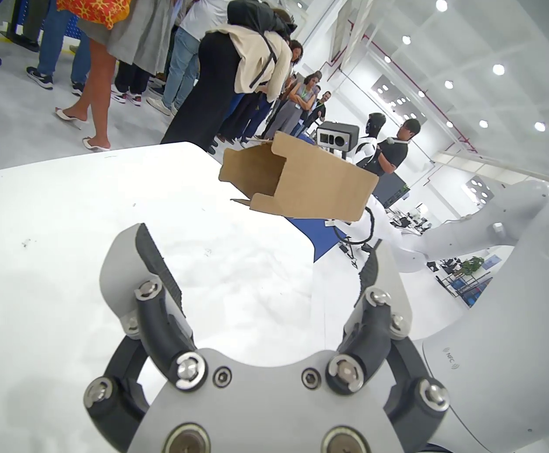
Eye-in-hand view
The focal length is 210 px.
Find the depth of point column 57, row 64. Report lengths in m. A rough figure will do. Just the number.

1.68

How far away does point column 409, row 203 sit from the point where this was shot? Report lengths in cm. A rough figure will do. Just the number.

599

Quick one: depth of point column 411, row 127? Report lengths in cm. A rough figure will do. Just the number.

229

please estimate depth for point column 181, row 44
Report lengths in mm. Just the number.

2087

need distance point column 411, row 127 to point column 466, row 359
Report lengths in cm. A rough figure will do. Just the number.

264

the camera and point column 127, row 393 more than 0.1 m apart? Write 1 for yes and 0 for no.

0

